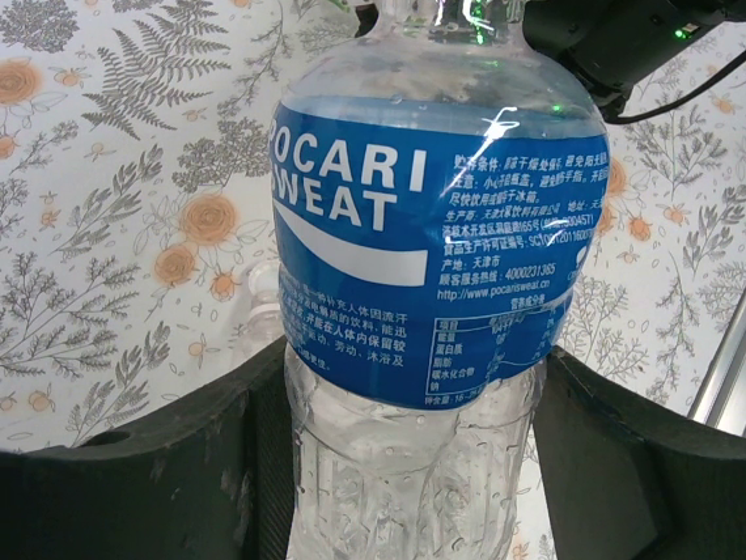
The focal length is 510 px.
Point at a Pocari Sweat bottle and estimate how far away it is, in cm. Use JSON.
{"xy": [440, 153], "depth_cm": 7.1}
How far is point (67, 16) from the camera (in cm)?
42.2
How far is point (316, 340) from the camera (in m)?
0.092
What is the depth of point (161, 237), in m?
0.374
